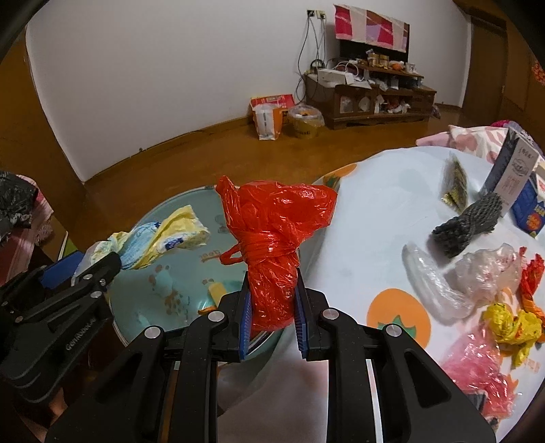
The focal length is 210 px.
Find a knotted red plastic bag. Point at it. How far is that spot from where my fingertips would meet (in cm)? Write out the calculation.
Where the fingertips would meet: pixel (271, 281), depth ≈ 12.9 cm
Knotted red plastic bag: pixel (269, 217), depth ≈ 10.8 cm
Ahead = object depth - fingertip depth = 10.8 - 12.9 = -2.1 cm
Right of the fingertips ≈ -0.1 cm
Down from the fingertips ≈ -4.0 cm
Straight-line distance = sqrt(ahead^2 + right^2 + down^2) = sqrt((-2.1)^2 + (-0.1)^2 + (-4.0)^2) = 4.5 cm
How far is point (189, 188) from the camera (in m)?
1.27
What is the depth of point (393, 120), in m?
1.61
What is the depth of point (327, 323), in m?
0.07
